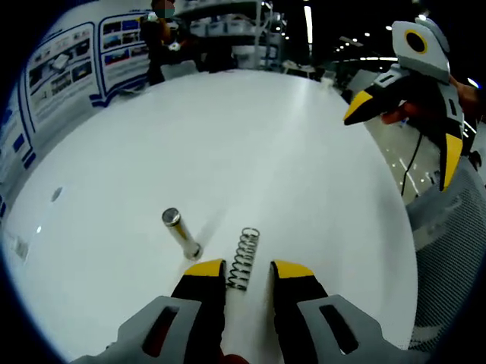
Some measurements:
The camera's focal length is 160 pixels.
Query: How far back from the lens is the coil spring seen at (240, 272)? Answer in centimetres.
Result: Around 11.5 centimetres
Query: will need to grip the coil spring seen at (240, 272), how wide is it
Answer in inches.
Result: Around 0.6 inches
